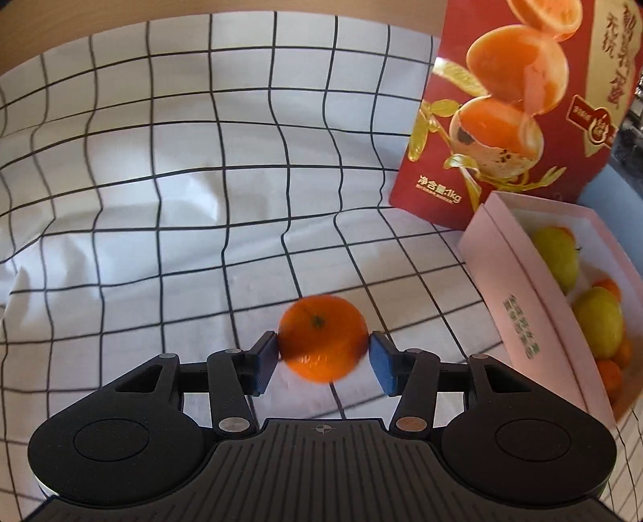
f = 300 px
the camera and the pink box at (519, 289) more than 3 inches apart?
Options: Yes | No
Yes
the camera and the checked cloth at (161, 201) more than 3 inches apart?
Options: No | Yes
Yes
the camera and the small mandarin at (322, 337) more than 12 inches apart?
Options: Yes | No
No
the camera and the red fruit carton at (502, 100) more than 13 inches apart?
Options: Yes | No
No
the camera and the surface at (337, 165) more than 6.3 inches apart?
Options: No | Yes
Yes
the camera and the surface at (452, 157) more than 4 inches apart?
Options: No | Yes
Yes
